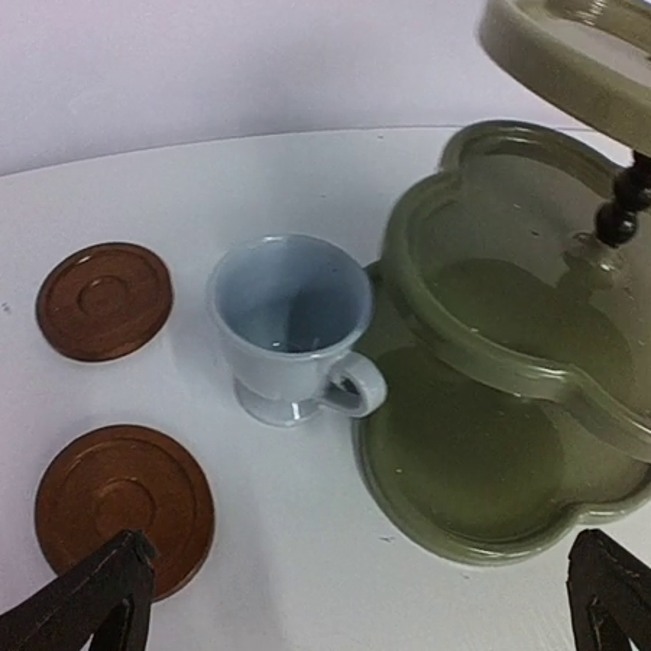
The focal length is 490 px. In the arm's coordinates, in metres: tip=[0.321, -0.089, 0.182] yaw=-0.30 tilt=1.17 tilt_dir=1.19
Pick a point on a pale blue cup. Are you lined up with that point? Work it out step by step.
Pale blue cup: pixel (294, 320)
Going straight down, the gripper lands at: (303, 628)
Gap right in the image ~ -0.019 m
Gap up in the image ~ 0.180 m
Image right, in the arm's axes = (cos(yaw), sin(yaw)) = (cos(-0.30), sin(-0.30)) = (0.955, -0.296)
Image up, in the arm's axes = (-sin(yaw), cos(yaw)) = (0.296, 0.955)
Move = gap right * image right + gap up * image up = -0.019 * (0.955, -0.296) + 0.180 * (0.296, 0.955) = (0.035, 0.178) m
Goal = tip + move = (0.321, -0.089) + (0.035, 0.178) = (0.356, 0.089) m
Length of the move = sqrt(0.035**2 + 0.178**2) = 0.181 m
Lined up (within 0.02 m)? 0.181 >= 0.02, so no
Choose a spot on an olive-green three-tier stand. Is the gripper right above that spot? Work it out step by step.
Olive-green three-tier stand: pixel (551, 457)
Going straight down, the gripper lands at: (303, 628)
Gap right in the image ~ 0.165 m
Gap up in the image ~ 0.110 m
Image right, in the arm's axes = (cos(yaw), sin(yaw)) = (cos(-0.30), sin(-0.30)) = (0.955, -0.296)
Image up, in the arm's axes = (-sin(yaw), cos(yaw)) = (0.296, 0.955)
Move = gap right * image right + gap up * image up = 0.165 * (0.955, -0.296) + 0.110 * (0.296, 0.955) = (0.190, 0.056) m
Goal = tip + move = (0.321, -0.089) + (0.190, 0.056) = (0.511, -0.033) m
Length of the move = sqrt(0.190**2 + 0.056**2) = 0.198 m
Lined up (within 0.02 m)? 0.198 >= 0.02, so no
